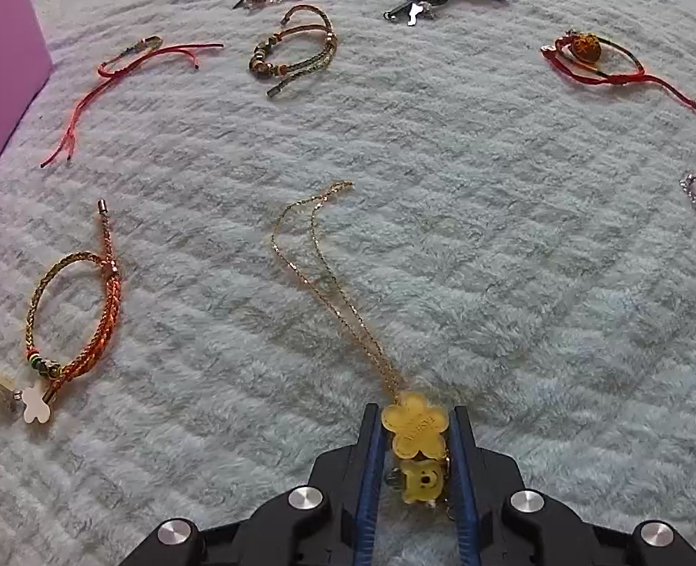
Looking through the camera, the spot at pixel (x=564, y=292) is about 13.4 centimeters away.
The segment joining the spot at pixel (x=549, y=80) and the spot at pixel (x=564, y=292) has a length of 13.3 centimeters.
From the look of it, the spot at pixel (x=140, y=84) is 23.0 centimeters from the camera.
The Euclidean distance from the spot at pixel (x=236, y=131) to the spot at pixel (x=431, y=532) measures 18.0 centimeters.
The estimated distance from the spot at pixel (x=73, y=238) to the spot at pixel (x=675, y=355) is 25.4 centimeters.
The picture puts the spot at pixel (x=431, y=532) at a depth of 10.3 centimeters.
